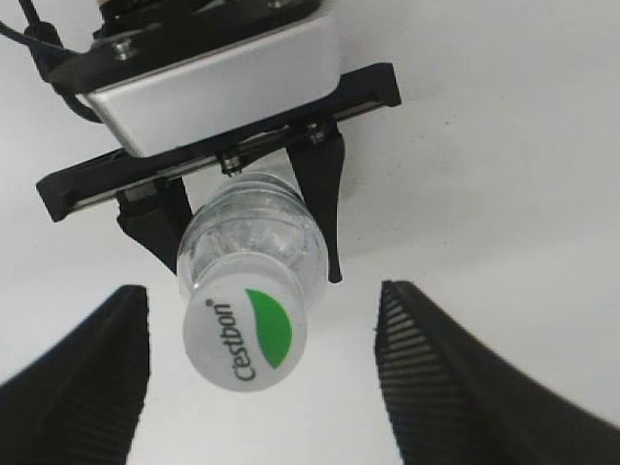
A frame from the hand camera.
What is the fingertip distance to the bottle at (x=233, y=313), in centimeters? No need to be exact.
The gap is 2 centimeters.
